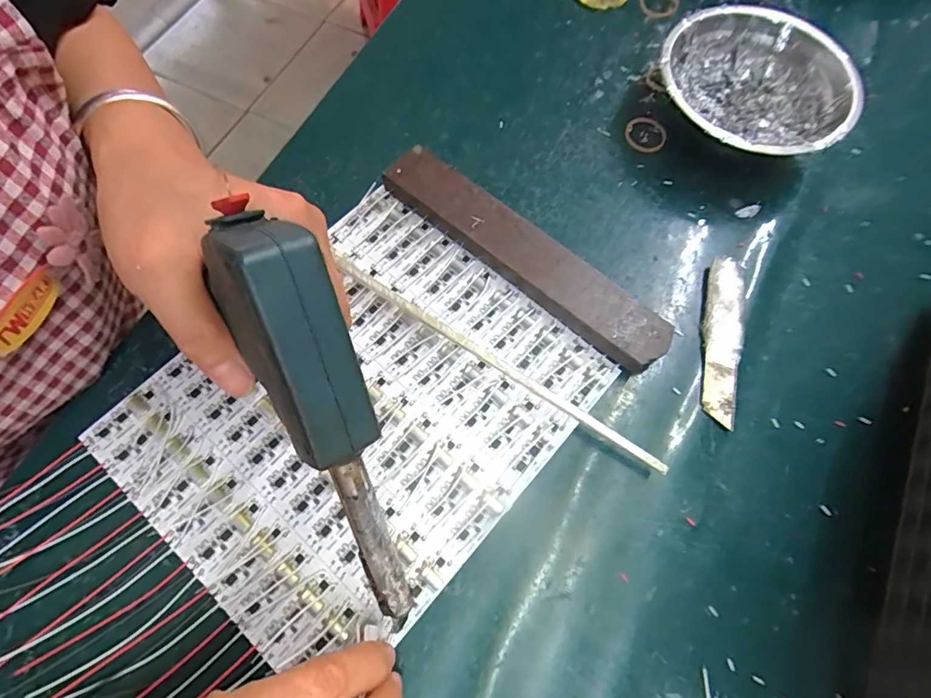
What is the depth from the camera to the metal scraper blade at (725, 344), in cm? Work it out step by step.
Edges: (726, 257), (725, 429)
True span parallel to the image plane: about 10.1 cm
Apparent span = sqrt((726 - 725)^2 + (429 - 257)^2) = 172 px
Focal length: about 470 px
Distance = focal length * true span / apparent span = 470 * 10.1 / 172 = 27.6 cm
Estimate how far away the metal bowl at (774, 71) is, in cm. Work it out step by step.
Edges: (661, 79), (861, 79)
True span parallel to the image plane: about 13.3 cm
Apparent span = 861 - 661 = 200 px
Distance = focal length * true span / apparent span = 470 * 13.3 / 200 = 31.3 cm
